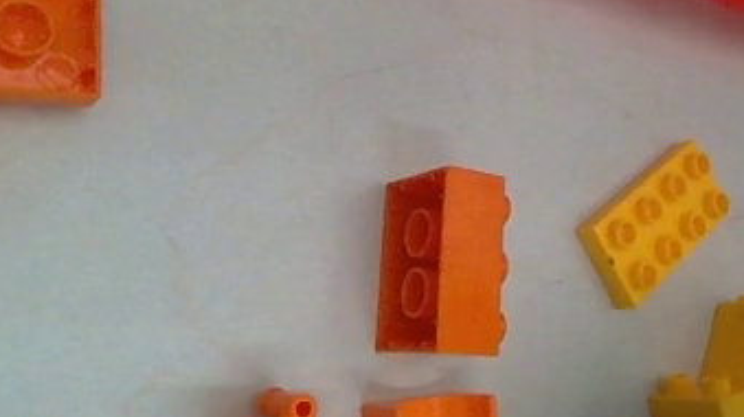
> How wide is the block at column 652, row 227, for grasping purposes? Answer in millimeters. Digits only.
32
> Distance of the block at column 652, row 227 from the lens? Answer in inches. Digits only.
11.7
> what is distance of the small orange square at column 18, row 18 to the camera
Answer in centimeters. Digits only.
19.1
